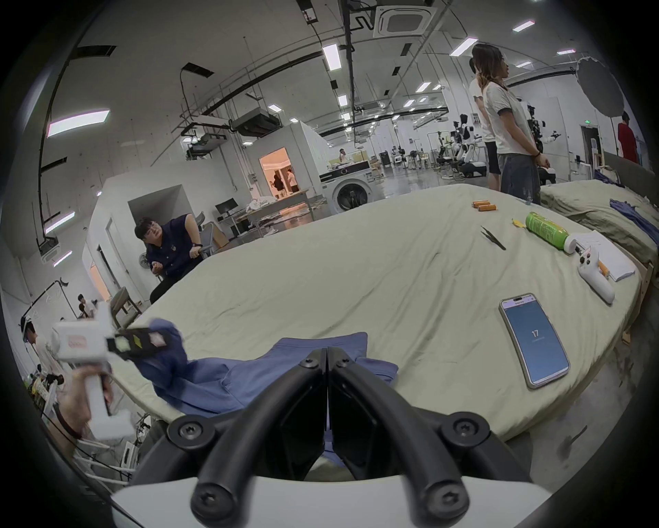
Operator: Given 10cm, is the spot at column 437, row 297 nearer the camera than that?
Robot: no
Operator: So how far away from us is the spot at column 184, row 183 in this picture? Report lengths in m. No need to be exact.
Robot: 4.43m from the camera.
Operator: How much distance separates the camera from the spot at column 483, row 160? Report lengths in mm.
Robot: It's 3566mm away.
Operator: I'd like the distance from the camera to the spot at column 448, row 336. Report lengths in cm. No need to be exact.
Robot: Roughly 24cm from the viewpoint.
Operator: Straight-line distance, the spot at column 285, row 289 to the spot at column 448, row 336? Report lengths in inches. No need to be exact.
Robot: About 17in.
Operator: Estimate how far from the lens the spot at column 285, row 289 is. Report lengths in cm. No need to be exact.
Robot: 53cm.
